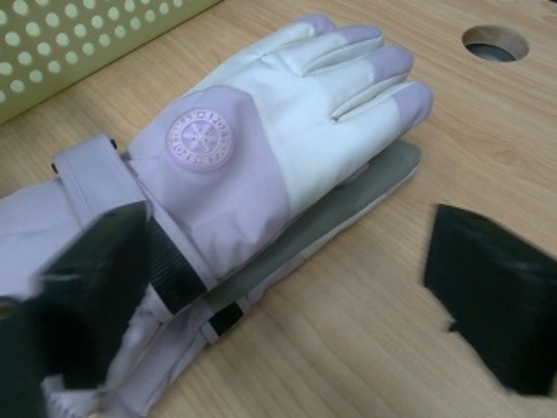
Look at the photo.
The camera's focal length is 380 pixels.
How far into the scene is the point at (387, 91), counting from the camera in inches?
7.5 inches
Which lies at the greater depth: the point at (246, 204) or the point at (91, 324)?
the point at (246, 204)
closer to camera: the point at (275, 253) or the point at (523, 138)?
the point at (275, 253)
How far away from the viewer does the point at (484, 274) sit in inches?
2.9 inches
Determine whether the point at (173, 180) is located at a distance greater than 2.9 inches from the camera. Write 1 for yes and 0 for no.
1
How much is the distance from the point at (173, 180) to the point at (387, 91) in inches?
4.5 inches
